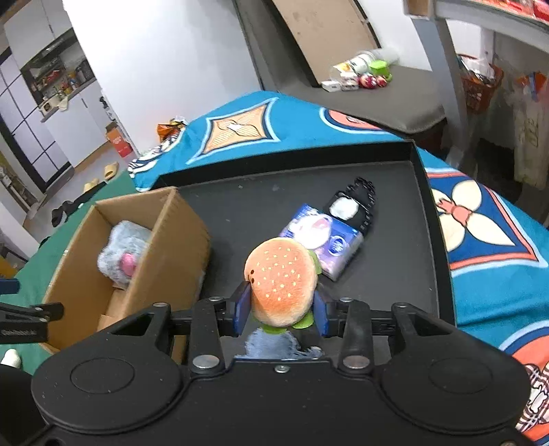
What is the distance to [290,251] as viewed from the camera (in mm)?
139

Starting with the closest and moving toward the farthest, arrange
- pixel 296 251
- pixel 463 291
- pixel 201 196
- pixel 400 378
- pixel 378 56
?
pixel 400 378 → pixel 296 251 → pixel 463 291 → pixel 201 196 → pixel 378 56

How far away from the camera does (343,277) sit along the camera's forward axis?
246 mm

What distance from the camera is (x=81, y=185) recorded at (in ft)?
5.956

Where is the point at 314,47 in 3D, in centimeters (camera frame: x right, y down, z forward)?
(9.3, -52.6, 61.7)

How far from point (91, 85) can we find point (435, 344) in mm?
2870

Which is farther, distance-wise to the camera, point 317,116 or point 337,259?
point 317,116

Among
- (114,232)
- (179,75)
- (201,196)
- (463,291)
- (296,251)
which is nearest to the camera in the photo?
(296,251)

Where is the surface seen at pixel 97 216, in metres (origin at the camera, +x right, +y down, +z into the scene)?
(-0.253, -0.013, 0.285)

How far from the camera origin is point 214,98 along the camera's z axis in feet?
4.831

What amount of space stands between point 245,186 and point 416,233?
244 mm

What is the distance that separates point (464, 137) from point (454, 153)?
2.75 inches

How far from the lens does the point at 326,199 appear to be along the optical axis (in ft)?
1.028

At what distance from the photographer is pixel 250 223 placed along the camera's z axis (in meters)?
0.325

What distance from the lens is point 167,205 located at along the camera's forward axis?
0.230m

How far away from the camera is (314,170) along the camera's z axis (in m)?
0.352

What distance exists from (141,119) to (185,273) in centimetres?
145.3

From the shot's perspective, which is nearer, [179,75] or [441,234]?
[441,234]

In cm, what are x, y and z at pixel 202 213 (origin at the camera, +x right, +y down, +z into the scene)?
(-11.7, -1.9, 36.5)

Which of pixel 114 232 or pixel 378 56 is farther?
pixel 378 56

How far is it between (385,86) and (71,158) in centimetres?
289.8

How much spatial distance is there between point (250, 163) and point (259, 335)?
247 mm

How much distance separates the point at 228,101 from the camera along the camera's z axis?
153.4 cm
